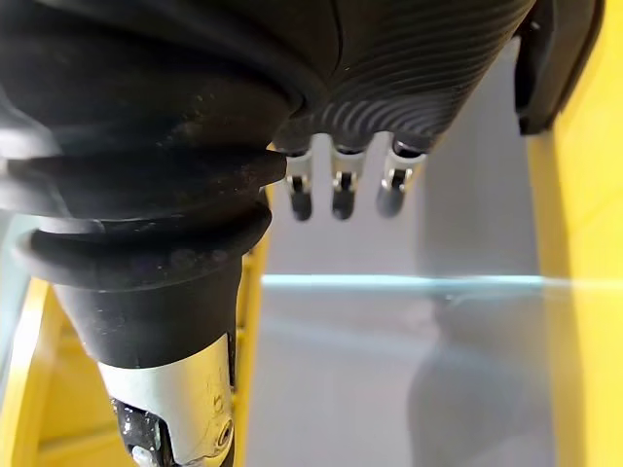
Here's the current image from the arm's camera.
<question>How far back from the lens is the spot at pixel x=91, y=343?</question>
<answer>About 71 mm from the camera.</answer>
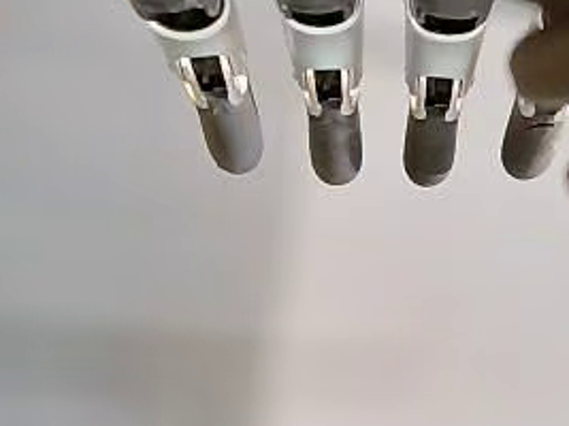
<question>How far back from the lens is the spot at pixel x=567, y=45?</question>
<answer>About 60 mm from the camera.</answer>
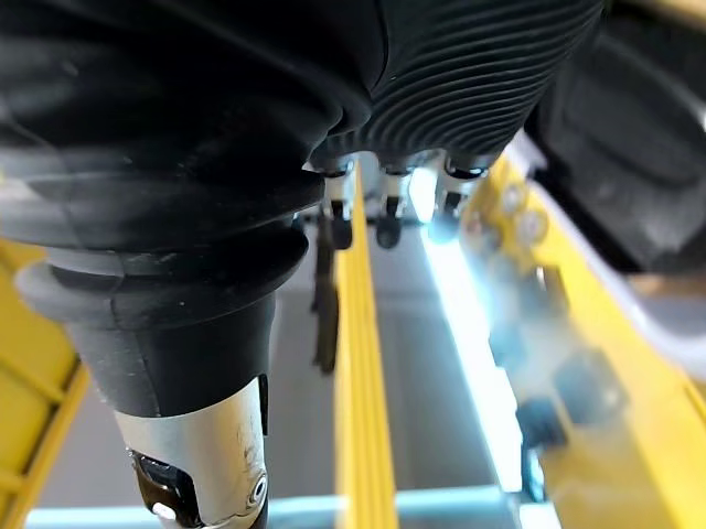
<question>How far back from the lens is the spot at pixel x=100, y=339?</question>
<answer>About 60 mm from the camera.</answer>
